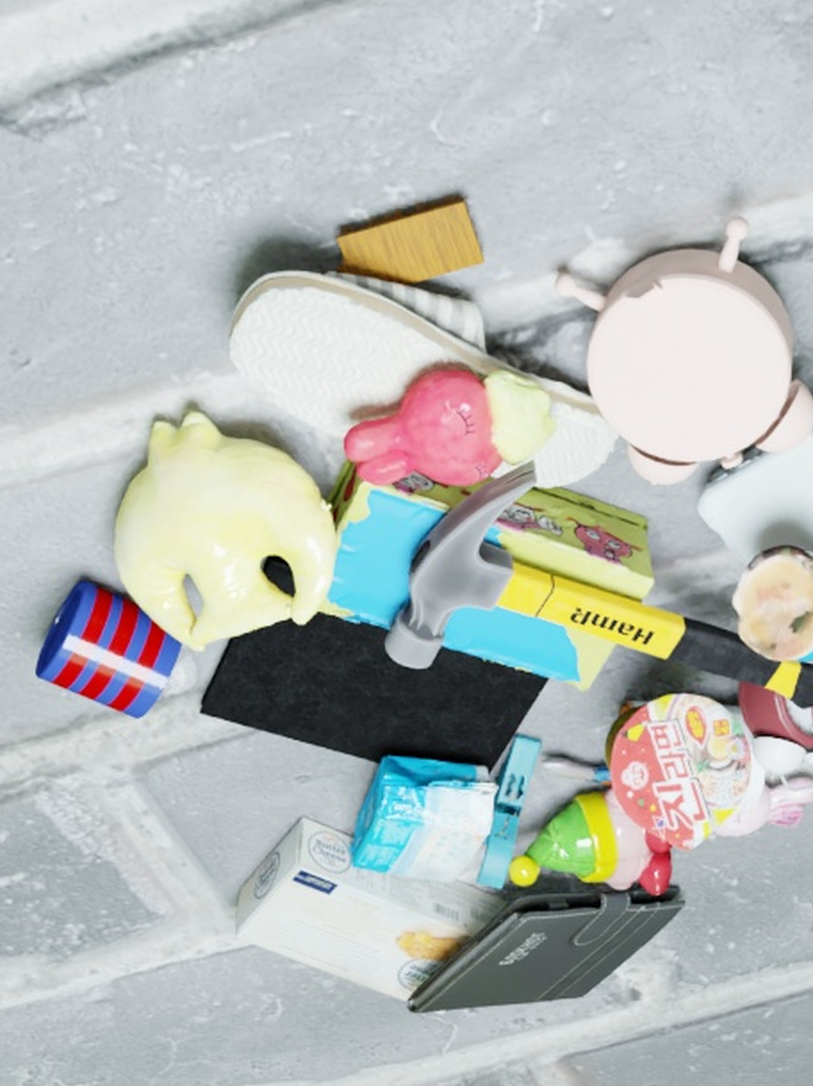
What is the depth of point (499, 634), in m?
1.11
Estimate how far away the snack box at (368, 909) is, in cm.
138.2
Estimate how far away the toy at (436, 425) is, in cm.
103.3
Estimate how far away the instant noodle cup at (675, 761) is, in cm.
117.8
